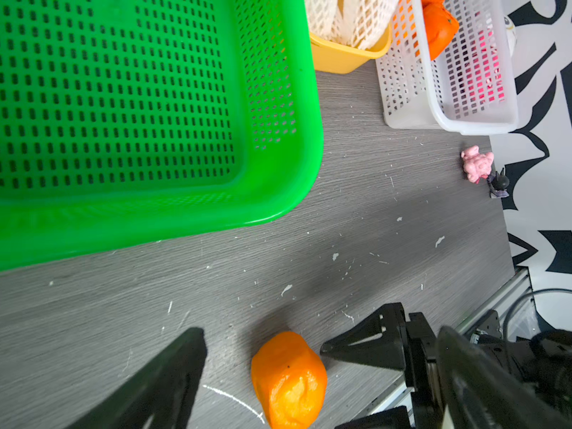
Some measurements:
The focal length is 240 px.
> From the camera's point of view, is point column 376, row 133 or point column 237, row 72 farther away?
Point column 376, row 133.
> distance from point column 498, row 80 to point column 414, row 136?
About 17.4 cm.
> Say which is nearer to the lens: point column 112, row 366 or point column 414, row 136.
Point column 112, row 366.
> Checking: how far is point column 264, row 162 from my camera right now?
About 23.1 cm.
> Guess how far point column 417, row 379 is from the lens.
About 18.1 cm.
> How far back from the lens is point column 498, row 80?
About 37.3 cm.
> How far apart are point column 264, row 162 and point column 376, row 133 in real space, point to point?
About 21.3 cm.
